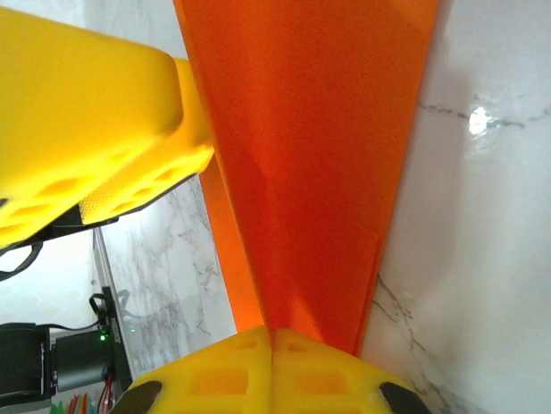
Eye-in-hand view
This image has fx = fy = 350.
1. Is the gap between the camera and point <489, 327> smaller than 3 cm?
Nope
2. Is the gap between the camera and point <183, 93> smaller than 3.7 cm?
Nope
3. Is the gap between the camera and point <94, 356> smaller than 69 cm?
Yep
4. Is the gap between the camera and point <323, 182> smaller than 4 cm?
Nope
